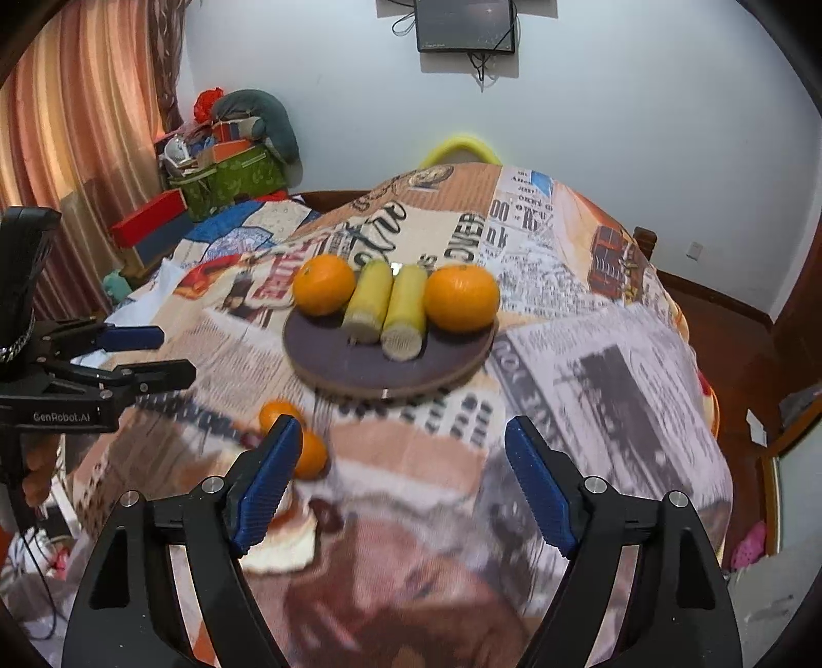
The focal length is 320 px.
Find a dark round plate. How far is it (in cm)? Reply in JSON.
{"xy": [321, 353], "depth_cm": 27.5}
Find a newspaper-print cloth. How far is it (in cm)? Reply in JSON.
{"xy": [415, 555], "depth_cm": 15.6}
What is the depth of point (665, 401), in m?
0.22
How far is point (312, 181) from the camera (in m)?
1.58
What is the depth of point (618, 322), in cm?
29.0
